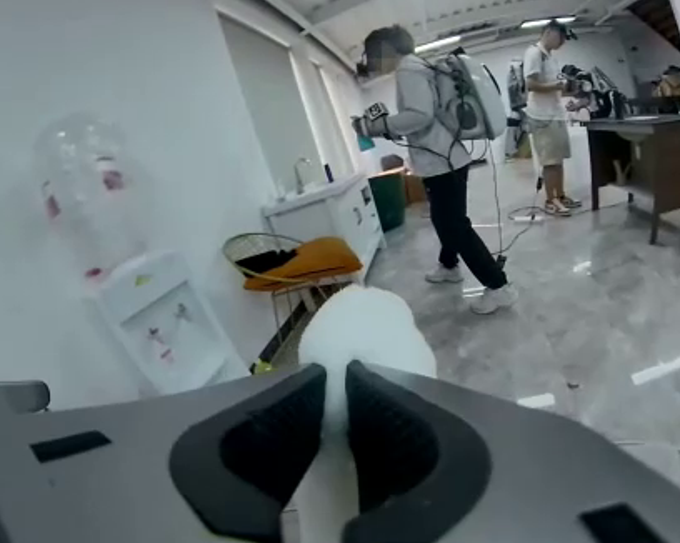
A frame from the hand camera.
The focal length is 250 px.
Of the two, the spot at pixel <132, 385> and the spot at pixel <527, 175>, the farther is the spot at pixel <527, 175>.
Comparing the spot at pixel <330, 209> and the spot at pixel <384, 197>, the smaller distance from the camera belongs to the spot at pixel <330, 209>.
Measured from the camera, the farther of the spot at pixel <337, 24> and the spot at pixel <437, 80> is the spot at pixel <337, 24>.
As far as I can tell, the spot at pixel <289, 85> is 2.42 meters from the camera.
